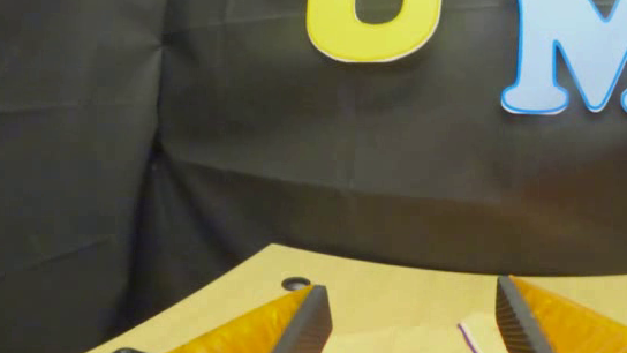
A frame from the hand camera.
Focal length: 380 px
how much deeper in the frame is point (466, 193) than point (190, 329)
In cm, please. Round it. 13cm.
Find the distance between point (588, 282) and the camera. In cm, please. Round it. 56cm.
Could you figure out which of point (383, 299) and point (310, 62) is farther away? Point (310, 62).
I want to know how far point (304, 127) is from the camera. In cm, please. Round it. 82cm.
